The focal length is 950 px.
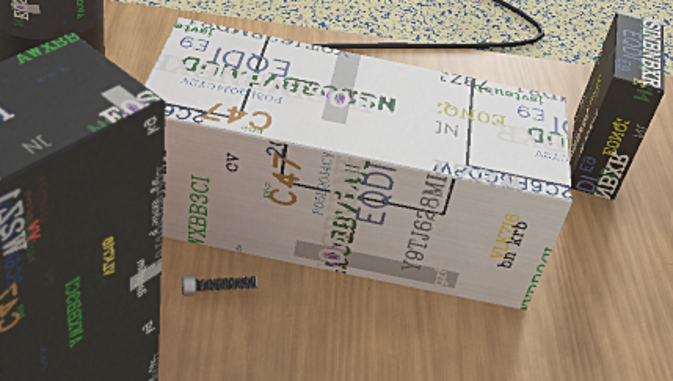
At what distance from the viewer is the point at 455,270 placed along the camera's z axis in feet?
1.45

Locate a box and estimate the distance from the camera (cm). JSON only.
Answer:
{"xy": [360, 163], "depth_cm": 40.6}

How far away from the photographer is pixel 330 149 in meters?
0.41

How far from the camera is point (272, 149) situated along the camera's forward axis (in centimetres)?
40.8

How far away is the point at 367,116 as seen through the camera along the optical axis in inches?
16.73

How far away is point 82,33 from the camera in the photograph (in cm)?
49.8

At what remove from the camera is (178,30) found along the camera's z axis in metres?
0.45

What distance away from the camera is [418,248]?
436mm

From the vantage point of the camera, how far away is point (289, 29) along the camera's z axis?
597mm

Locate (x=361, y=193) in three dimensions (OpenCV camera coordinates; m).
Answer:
(0.011, 0.001, 0.418)
